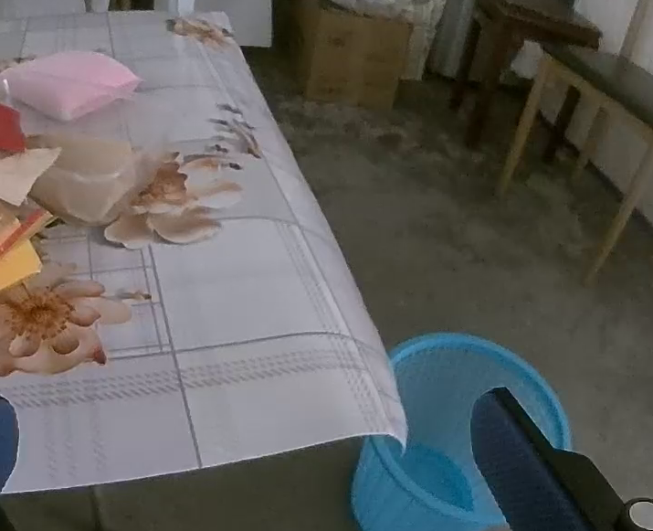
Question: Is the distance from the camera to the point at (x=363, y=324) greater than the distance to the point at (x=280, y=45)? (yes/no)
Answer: no

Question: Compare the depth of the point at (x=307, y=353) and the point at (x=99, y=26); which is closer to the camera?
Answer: the point at (x=307, y=353)

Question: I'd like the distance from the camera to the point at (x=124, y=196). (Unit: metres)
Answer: 0.339 m

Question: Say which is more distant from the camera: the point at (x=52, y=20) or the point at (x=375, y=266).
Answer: the point at (x=375, y=266)

